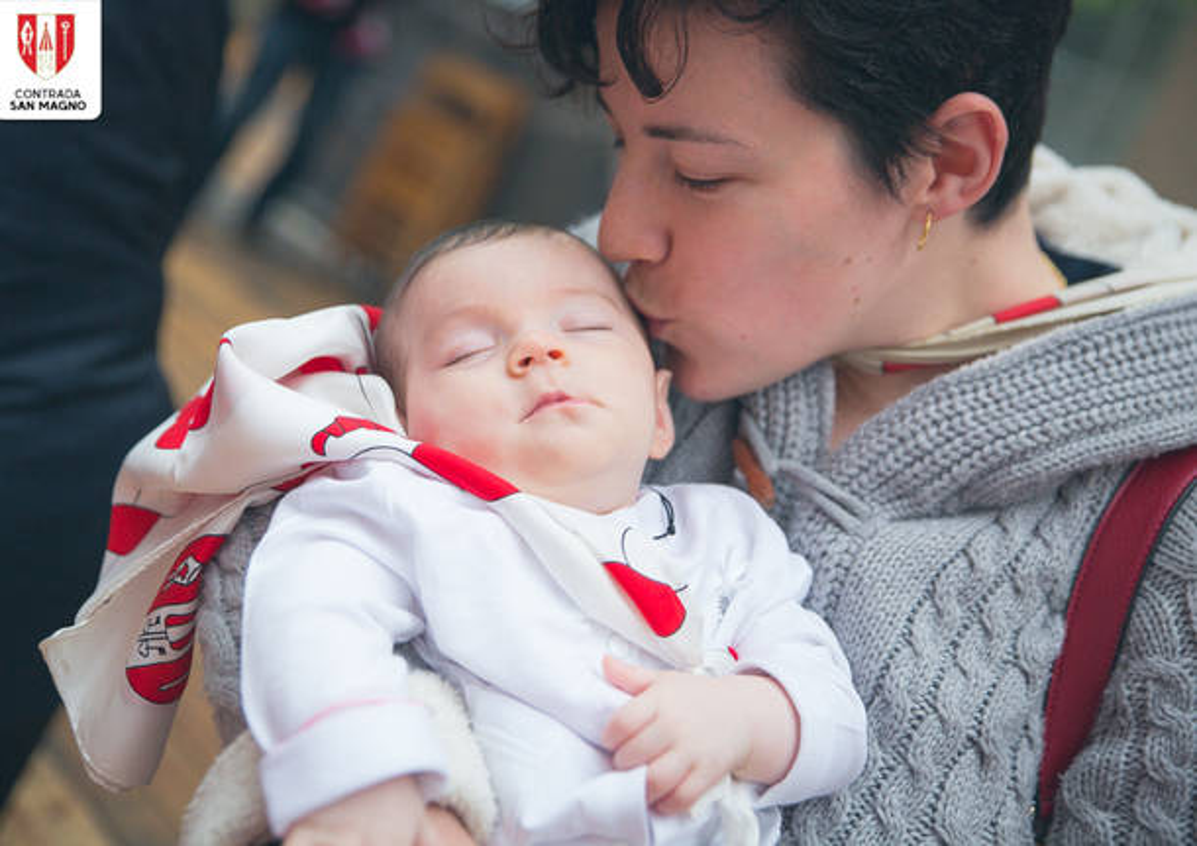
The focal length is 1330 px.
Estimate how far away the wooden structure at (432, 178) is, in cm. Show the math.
Endpoints: (492, 68), (378, 271)
Actual size ≈ 31.9 cm
Apparent size = √((492 - 378)² + (271 - 68)²) = 233 px
Depth = focal length · actual size / apparent size = 1330 · 31.9 / 233 = 182.1 cm
